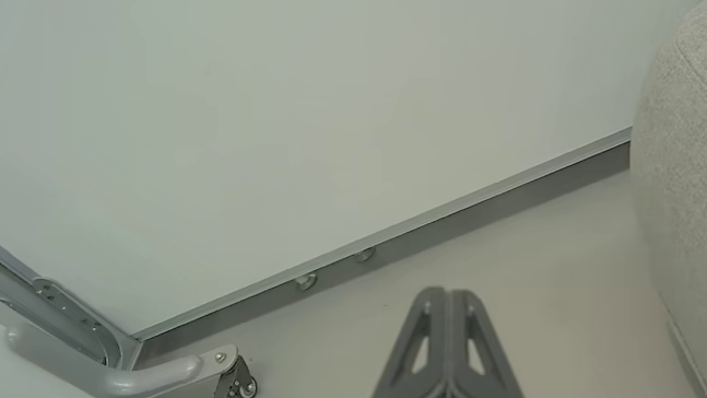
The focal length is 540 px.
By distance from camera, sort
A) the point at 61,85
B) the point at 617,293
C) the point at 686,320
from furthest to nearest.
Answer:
the point at 61,85
the point at 617,293
the point at 686,320

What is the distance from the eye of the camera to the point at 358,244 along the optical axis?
0.781 m

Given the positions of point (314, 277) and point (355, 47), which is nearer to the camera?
point (355, 47)

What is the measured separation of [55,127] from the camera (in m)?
0.685

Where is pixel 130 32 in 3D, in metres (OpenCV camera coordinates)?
(-0.231, -0.173, 0.616)

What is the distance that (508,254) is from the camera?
27.88 inches

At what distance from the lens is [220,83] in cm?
64.6

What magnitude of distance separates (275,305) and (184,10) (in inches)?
18.96

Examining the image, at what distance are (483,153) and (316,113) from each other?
21.6 centimetres

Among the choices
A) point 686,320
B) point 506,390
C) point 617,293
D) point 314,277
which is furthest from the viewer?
point 314,277

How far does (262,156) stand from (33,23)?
0.874 ft

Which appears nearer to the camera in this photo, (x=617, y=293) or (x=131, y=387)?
(x=617, y=293)

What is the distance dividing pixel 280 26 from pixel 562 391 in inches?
19.31

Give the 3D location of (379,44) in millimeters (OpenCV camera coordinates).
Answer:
(31, -169, 612)

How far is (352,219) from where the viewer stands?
755mm

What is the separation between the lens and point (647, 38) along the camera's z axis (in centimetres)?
59.0

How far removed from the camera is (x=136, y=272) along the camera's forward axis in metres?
0.823

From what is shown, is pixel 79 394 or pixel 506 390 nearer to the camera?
pixel 506 390

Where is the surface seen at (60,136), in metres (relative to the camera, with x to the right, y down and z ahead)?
(-0.344, -0.072, 0.692)

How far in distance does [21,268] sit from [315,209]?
0.437 metres

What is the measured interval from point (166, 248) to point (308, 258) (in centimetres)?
19.7

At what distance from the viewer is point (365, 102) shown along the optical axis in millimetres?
653

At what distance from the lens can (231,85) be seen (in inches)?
25.46
